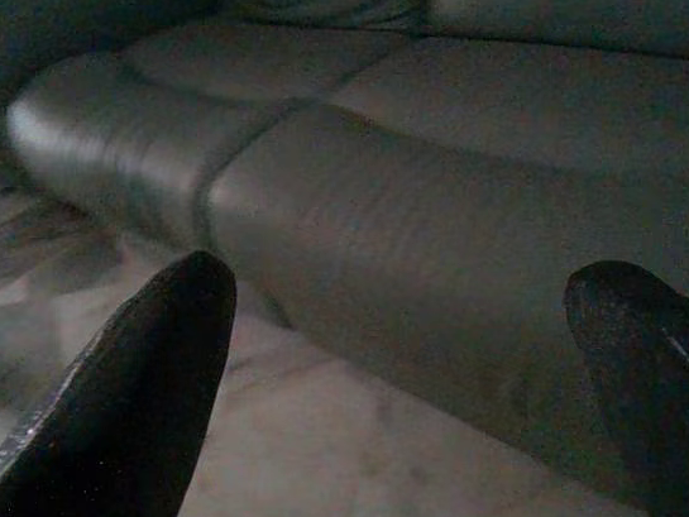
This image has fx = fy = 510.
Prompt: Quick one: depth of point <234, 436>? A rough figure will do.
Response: 88 cm

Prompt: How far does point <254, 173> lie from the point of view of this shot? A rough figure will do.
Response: 63 cm

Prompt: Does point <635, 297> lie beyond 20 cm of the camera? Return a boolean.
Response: False

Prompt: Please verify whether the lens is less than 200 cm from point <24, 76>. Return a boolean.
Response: True

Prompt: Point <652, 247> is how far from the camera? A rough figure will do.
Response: 44 cm

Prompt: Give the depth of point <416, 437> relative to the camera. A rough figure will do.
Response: 82 cm

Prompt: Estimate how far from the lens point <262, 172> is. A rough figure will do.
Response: 62 cm

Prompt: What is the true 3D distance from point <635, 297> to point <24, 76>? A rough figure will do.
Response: 111 cm

